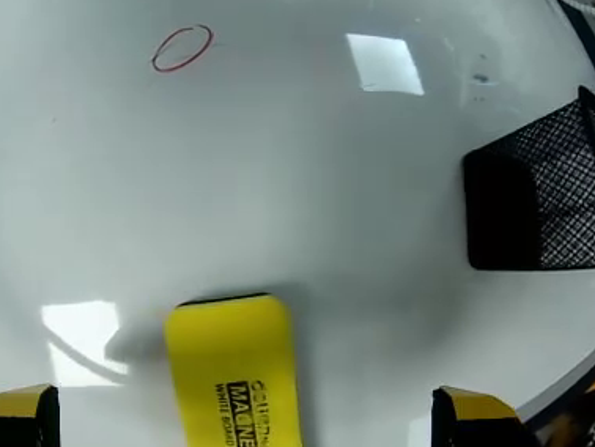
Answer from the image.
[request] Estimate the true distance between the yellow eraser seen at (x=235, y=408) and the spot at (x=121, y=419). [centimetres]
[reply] In the real scene, the yellow eraser seen at (x=235, y=408) and the spot at (x=121, y=419) are separated by 6.6 cm, point to point.
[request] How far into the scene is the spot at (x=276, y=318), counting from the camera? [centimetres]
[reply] The spot at (x=276, y=318) sits 12.4 cm from the camera.
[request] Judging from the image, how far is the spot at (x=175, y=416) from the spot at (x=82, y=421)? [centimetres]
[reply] distance from the spot at (x=175, y=416) to the spot at (x=82, y=421) is roughly 5.2 cm
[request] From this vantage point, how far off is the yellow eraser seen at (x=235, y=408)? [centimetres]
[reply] Along the camera's viewing axis, the yellow eraser seen at (x=235, y=408) is 11.4 cm out.
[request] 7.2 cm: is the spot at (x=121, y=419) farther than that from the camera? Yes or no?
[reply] yes
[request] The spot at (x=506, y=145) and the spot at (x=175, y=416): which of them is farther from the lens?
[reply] Of the spot at (x=506, y=145) and the spot at (x=175, y=416), the camera is farther from the spot at (x=506, y=145).
